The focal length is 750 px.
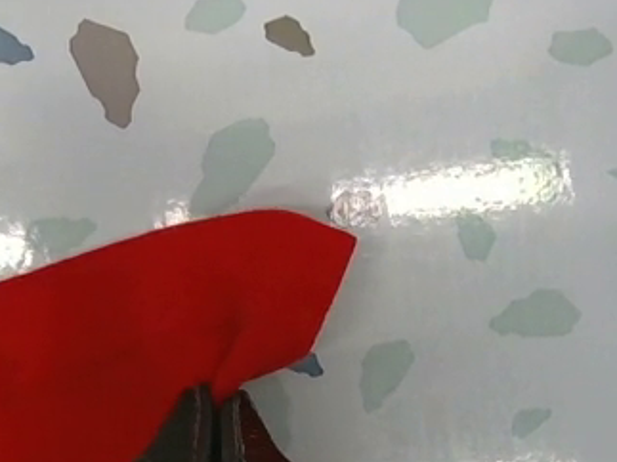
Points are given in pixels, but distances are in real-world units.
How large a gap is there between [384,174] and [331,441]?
0.181 feet

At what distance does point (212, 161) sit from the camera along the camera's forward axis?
0.15 m

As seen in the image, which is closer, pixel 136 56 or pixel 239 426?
pixel 239 426

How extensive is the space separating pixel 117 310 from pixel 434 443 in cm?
7.0

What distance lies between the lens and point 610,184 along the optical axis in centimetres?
15.6

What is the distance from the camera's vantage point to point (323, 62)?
0.492 feet

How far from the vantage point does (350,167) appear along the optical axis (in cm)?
15.1

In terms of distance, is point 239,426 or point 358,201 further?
point 358,201

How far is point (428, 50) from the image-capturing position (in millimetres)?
152

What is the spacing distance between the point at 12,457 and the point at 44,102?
72 millimetres

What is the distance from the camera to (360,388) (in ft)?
0.50

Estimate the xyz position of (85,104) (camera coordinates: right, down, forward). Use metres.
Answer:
(-0.044, -0.025, 0.146)

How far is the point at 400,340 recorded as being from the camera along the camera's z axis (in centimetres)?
15.3

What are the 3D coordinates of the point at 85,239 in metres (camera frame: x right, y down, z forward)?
(-0.045, 0.002, 0.147)

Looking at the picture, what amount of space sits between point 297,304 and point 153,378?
0.03 m

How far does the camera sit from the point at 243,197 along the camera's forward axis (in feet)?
0.49

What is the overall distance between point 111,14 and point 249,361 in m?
0.07

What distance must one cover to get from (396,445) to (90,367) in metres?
0.07

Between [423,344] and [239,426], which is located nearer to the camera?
[239,426]

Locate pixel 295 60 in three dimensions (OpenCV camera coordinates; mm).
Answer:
(-3, -33, 150)

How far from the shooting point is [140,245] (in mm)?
147
